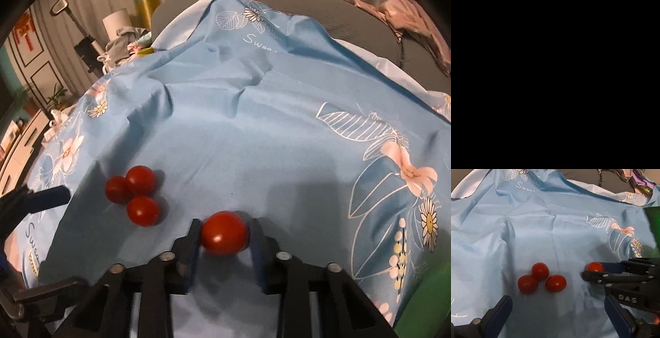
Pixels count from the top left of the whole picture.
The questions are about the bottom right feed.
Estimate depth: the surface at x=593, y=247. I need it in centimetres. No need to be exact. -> 25 centimetres.
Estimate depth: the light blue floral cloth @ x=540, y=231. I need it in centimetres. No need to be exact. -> 25 centimetres.
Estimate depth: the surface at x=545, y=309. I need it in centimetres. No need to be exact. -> 14 centimetres.
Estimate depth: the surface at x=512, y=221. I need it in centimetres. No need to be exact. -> 22 centimetres.
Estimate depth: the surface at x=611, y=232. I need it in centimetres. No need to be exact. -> 28 centimetres.
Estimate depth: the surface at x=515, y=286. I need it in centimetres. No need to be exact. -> 15 centimetres.
